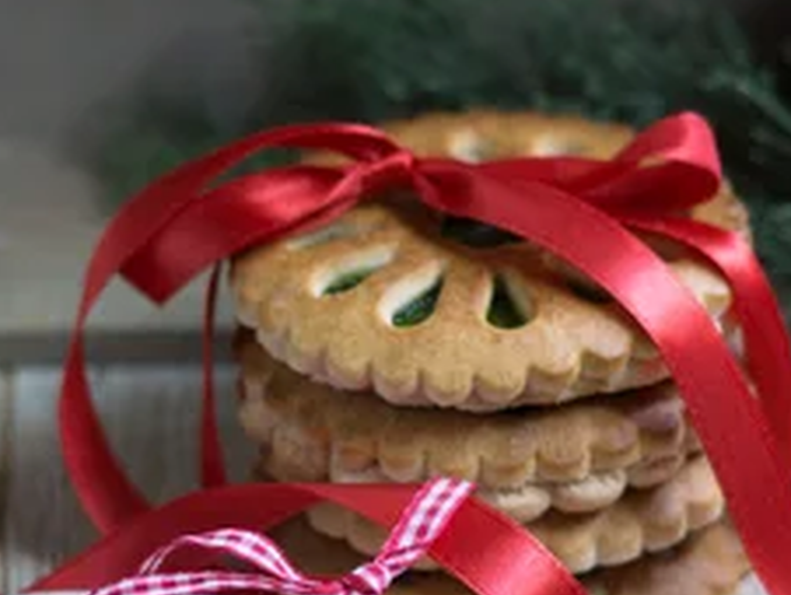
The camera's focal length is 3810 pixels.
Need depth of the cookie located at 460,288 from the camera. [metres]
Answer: That's 0.591 metres.
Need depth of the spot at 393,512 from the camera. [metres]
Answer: That's 0.578 metres.
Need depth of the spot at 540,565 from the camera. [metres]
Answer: That's 0.572 metres.
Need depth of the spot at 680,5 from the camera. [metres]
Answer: That's 0.745 metres.
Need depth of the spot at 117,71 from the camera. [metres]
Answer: That's 0.752 metres.
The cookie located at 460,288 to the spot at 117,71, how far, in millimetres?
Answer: Around 182 millimetres, point to point.
